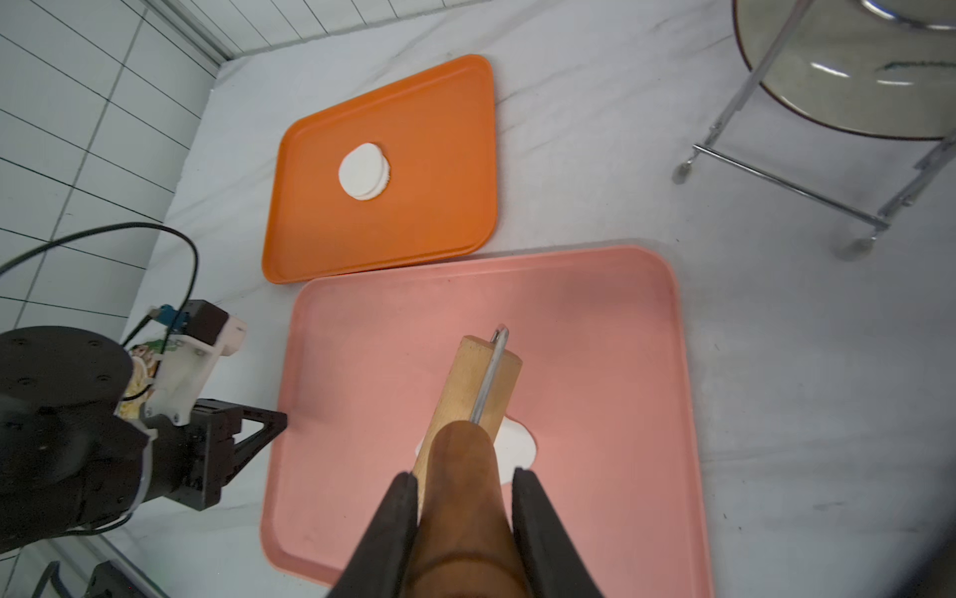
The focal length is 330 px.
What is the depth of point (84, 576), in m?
0.417
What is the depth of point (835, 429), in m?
0.208
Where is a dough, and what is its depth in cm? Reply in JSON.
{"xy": [519, 447], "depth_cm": 27.1}
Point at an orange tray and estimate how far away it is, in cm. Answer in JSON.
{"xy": [439, 129], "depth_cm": 38.5}
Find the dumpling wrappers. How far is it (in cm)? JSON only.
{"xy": [363, 172], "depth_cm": 39.8}
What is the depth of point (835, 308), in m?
0.222
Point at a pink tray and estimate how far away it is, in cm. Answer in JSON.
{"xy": [595, 336], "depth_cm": 27.1}
